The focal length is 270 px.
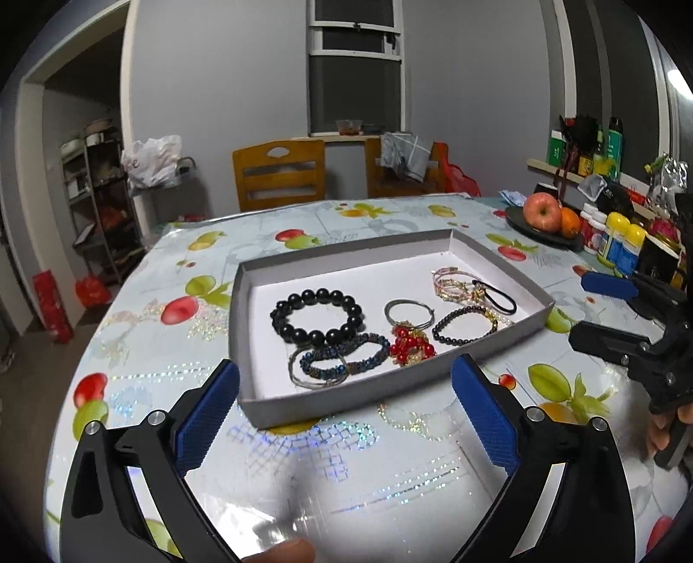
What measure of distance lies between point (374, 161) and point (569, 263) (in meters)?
0.975

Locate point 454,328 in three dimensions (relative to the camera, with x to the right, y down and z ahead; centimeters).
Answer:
(10.3, 4.0, 24.0)

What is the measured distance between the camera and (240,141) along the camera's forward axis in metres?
1.053

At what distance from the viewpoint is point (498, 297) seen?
0.277 meters

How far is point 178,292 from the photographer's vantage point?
0.989 feet

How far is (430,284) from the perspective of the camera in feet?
0.994

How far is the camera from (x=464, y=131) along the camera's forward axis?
1.249 metres

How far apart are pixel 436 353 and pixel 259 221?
43.1cm

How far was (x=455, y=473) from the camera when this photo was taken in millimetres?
127

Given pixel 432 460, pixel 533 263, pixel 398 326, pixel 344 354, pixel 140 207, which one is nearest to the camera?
pixel 432 460

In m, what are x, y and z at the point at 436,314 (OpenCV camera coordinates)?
(0.090, 0.029, 0.257)

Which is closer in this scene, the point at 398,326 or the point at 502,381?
the point at 502,381

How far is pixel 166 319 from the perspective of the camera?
0.255m

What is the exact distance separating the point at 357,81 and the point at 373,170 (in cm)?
54.8

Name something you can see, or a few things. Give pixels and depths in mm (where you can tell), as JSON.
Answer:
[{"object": "black bead bracelet", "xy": [317, 315]}, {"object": "tray", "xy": [243, 329], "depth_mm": 227}]

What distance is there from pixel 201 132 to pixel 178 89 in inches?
11.16

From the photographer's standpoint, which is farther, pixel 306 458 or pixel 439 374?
pixel 439 374

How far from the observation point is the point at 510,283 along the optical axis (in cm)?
27.2
